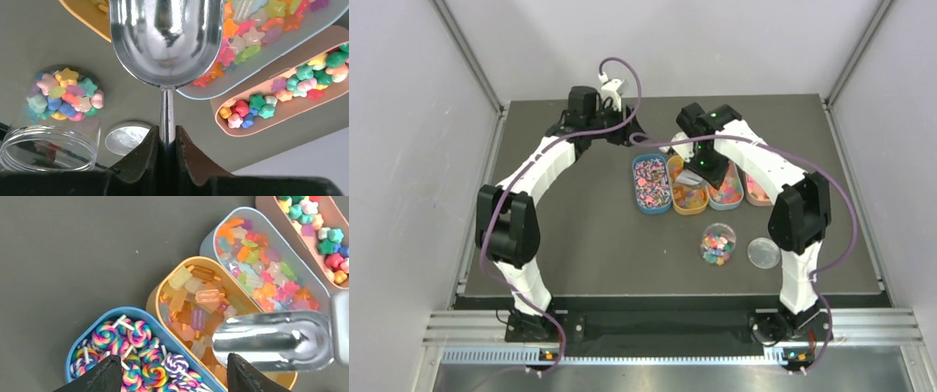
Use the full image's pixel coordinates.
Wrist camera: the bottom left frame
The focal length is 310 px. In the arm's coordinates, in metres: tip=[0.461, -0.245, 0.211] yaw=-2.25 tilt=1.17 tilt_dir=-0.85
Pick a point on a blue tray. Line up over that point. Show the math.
Blue tray: at (70, 362)
Where the gripper would land: (105, 386)
Offset right in the image: about -0.039 m
Offset up in the image: about 0.017 m
Image right, in the arm's axes = (cos(yaw), sin(yaw)) = (cos(-2.25), sin(-2.25)) = (-0.628, -0.778)
Image up, in the arm's axes = (-sin(yaw), cos(yaw)) = (0.778, -0.628)
Move = offset right * image right + offset up * image up = -0.039 * (-0.628, -0.778) + 0.017 * (0.778, -0.628) = (0.038, 0.020) m
Goal = tip + move = (0.461, -0.245) + (0.038, 0.020) = (0.499, -0.225) m
Length of the move = sqrt(0.038^2 + 0.020^2) = 0.043 m
Lined up before moving (within 0.02 m)? 0.043 >= 0.02, so no
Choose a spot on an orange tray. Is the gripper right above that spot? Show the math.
Orange tray: at (153, 296)
Where the gripper would land: (105, 386)
Offset right in the image: about 0.037 m
Offset up in the image: about 0.091 m
Image right, in the arm's axes = (cos(yaw), sin(yaw)) = (cos(-2.25), sin(-2.25)) = (-0.628, -0.778)
Image up, in the arm's axes = (-sin(yaw), cos(yaw)) = (0.778, -0.628)
Move = offset right * image right + offset up * image up = 0.037 * (-0.628, -0.778) + 0.091 * (0.778, -0.628) = (0.048, -0.086) m
Goal = tip + move = (0.461, -0.245) + (0.048, -0.086) = (0.509, -0.331) m
Length of the move = sqrt(0.048^2 + (-0.086)^2) = 0.098 m
Lined up (within 0.02 m)? 0.098 >= 0.02, so no
